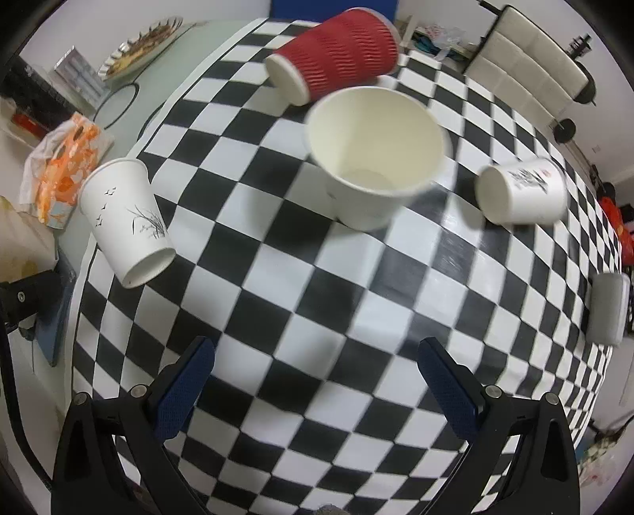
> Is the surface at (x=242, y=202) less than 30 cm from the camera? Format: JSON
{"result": true}
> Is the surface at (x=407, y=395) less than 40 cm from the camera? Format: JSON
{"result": true}
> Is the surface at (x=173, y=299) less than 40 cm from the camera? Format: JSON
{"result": true}
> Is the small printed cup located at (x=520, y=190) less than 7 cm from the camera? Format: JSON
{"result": false}
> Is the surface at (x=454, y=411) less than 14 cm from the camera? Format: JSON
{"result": true}
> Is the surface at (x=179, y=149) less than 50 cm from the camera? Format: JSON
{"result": true}
